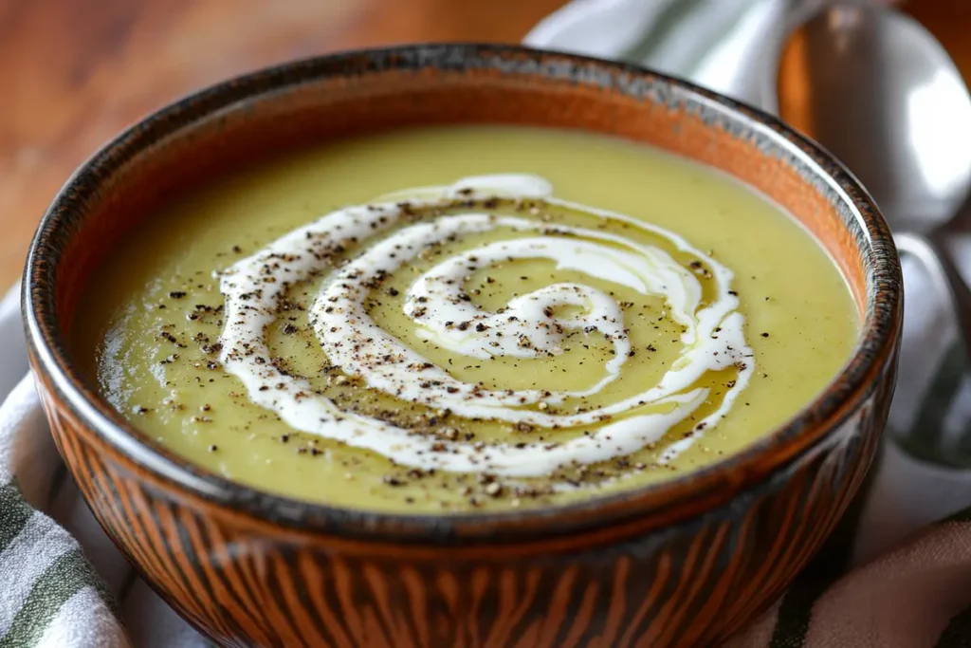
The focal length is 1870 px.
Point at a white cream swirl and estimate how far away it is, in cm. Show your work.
Position in the image: (481, 329)
Endpoints: (229, 310), (749, 349)
Apparent span = √((749 - 229)² + (349 - 310)²) = 521 px
Real span ≈ 10.1 cm
Depth = focal length × real span / apparent span = 1870 × 10.1 / 521 = 36.3 cm
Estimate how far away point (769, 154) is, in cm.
39.8
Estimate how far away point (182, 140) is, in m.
0.402
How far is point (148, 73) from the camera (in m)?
0.525
